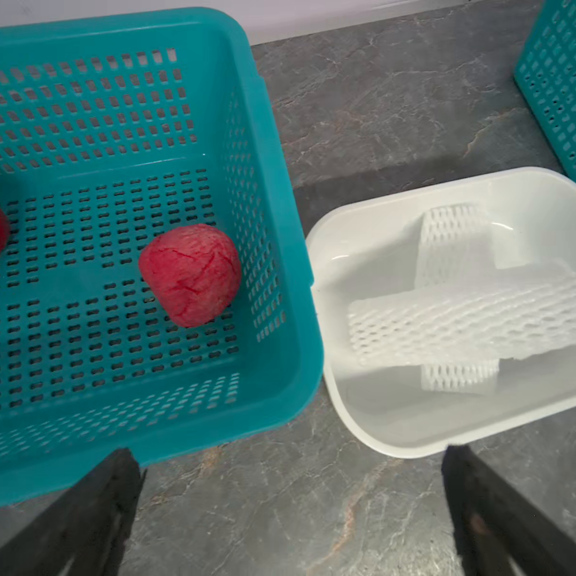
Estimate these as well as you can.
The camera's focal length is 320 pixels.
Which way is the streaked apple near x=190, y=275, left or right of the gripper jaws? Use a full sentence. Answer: Relative to the end effector, the streaked apple near x=190, y=275 falls on the left.
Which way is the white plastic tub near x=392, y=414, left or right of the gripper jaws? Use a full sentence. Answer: To grasp the white plastic tub near x=392, y=414, the jaws have to slide right.
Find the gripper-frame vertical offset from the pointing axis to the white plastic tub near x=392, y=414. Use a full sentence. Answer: The up/down move of the end effector in its own frame that lines it up with the white plastic tub near x=392, y=414 is 11.9 cm down.
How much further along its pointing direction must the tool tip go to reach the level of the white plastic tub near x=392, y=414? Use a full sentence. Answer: Depth-wise, along the approach, the white plastic tub near x=392, y=414 lies in front of the fingers by 12.8 cm.
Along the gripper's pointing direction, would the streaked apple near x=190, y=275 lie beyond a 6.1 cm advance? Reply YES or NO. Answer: YES
